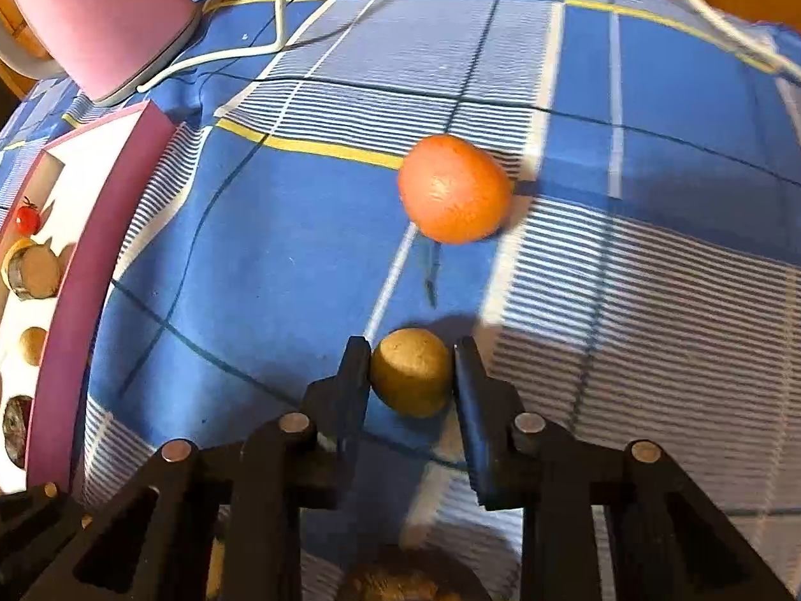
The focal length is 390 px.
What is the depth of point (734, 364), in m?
0.104
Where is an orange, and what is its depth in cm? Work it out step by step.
Position in the image: (454, 189)
Edges: (400, 166), (506, 219)
Size in the image = sqrt((506 - 400)^2 + (219 - 166)^2) = 119 px
Physical size: about 4.1 cm
Distance from the camera = focal length * physical size / size in the image = 390 * 4.1 / 119 = 13.4 cm
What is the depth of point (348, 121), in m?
0.189
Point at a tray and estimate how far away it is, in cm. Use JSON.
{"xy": [94, 258], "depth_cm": 15.3}
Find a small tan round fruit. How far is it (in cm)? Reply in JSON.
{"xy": [413, 376], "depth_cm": 10.7}
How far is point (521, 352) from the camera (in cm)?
12.5
